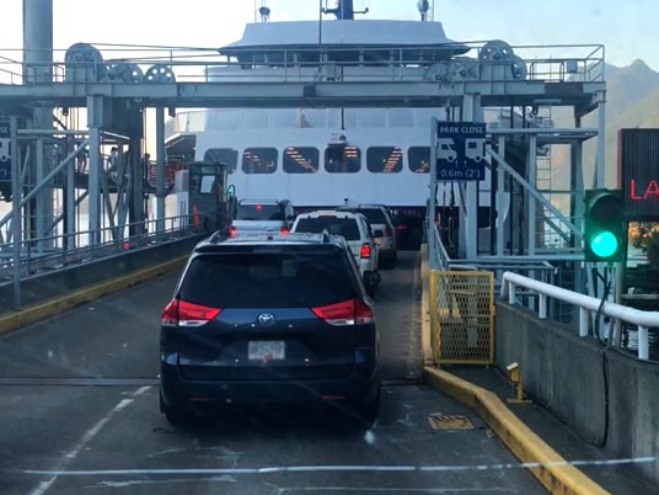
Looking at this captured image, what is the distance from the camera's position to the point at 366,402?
9769 millimetres

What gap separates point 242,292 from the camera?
9567 millimetres

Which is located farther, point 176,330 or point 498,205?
point 498,205

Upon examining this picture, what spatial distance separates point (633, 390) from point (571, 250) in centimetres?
1810

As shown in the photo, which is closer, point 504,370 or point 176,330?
point 176,330

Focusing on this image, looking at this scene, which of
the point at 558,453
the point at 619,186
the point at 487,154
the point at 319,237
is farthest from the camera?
the point at 487,154

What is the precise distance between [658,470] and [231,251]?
166 inches

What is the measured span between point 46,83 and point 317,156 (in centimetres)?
1672

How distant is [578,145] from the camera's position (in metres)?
28.3

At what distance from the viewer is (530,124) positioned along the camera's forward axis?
3391cm

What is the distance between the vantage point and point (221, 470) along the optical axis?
27.6 ft

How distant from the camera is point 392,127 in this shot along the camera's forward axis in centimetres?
4450

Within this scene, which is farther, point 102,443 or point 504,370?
point 504,370

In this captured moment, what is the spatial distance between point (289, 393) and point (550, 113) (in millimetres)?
29774

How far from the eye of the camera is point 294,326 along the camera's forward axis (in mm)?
9381

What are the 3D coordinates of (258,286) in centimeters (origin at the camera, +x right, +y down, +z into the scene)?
(-63, 34, 960)

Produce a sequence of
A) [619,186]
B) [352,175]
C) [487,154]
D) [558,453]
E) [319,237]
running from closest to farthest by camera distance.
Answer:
1. [558,453]
2. [319,237]
3. [619,186]
4. [487,154]
5. [352,175]

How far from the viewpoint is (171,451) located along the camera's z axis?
30.1ft

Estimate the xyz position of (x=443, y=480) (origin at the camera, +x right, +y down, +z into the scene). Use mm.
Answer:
(854, 1748, 8098)

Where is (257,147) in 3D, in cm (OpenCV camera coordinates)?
(-305, -425, 4593)

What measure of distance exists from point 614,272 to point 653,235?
20935mm

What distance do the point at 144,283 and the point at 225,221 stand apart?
15.7m

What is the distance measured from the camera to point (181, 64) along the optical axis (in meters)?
29.3
